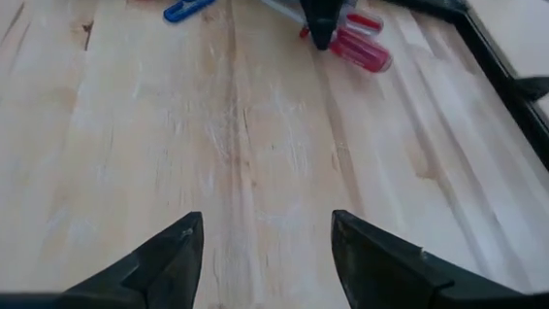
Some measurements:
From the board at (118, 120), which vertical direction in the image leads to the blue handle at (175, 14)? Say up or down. up
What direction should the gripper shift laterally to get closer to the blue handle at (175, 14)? left
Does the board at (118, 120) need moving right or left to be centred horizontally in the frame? right
